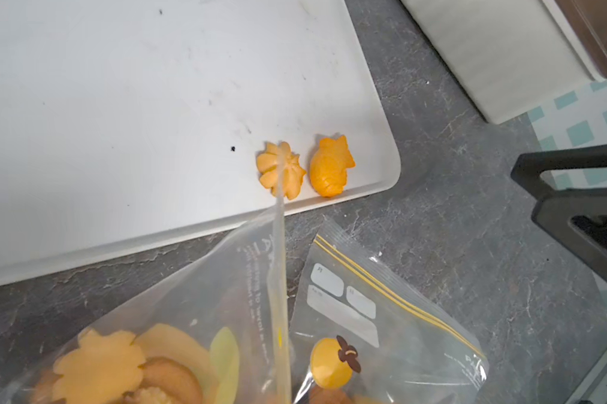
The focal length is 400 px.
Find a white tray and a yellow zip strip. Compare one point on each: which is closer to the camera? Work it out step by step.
White tray: pixel (71, 33), depth: about 25.5 cm
Yellow zip strip: pixel (370, 280), depth: about 32.8 cm
Compare the depths: 25.5 < 32.8
Closer to the camera: white tray
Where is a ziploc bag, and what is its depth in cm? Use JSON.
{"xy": [367, 392], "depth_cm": 24.6}
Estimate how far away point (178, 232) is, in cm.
25.8
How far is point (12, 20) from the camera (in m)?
0.237
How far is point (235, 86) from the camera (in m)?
0.316
